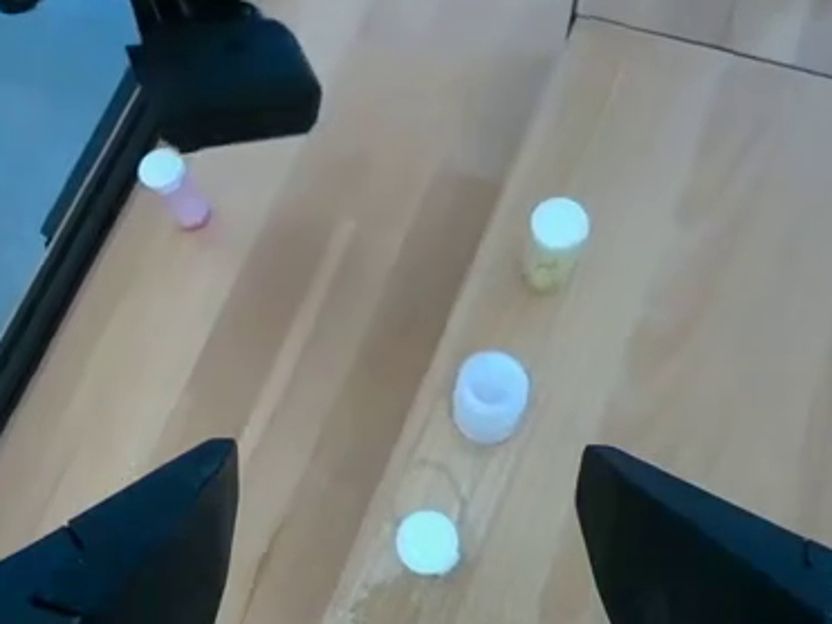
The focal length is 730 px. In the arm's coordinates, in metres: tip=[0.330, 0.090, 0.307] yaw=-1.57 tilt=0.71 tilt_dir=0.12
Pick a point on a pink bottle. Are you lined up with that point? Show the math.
Pink bottle: at (167, 180)
Spot straight below the gripper: (425, 572)
Gap right in the image: about -0.145 m
Gap up in the image: about 0.227 m
Image right, in the arm's axes = (cos(yaw), sin(yaw)) = (cos(-1.57), sin(-1.57)) = (0.001, -1.000)
Image up, in the arm's axes = (-sin(yaw), cos(yaw)) = (1.000, 0.001)
Move = gap right * image right + gap up * image up = -0.145 * (0.001, -1.000) + 0.227 * (1.000, 0.001) = (0.227, 0.145) m
Target = tip + move = (0.330, 0.090) + (0.227, 0.145) = (0.557, 0.235) m
Distance to move = sqrt(0.227^2 + 0.145^2) = 0.269 m
Lined up (within 0.02 m)? 0.269 >= 0.02, so no
